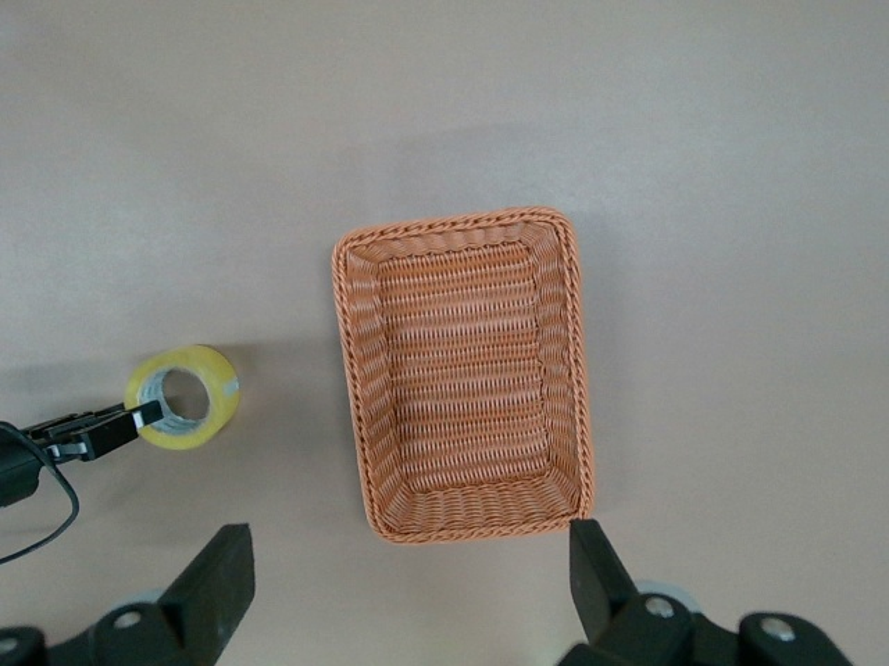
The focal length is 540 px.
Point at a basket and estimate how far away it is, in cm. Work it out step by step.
Location: (353, 376)
Edges: (449, 218), (488, 536)
Size in pixels = sqrt((488 - 449)^2 + (536 - 218)^2) = 320 px
Real size: about 33.7 cm
Depth = focal length * real size / size in pixels = 540 * 33.7 / 320 = 56.9 cm
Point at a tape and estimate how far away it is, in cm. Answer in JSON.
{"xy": [184, 400], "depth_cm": 62.7}
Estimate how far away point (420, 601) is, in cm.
64.9
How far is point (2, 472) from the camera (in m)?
0.432
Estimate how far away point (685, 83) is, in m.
0.550
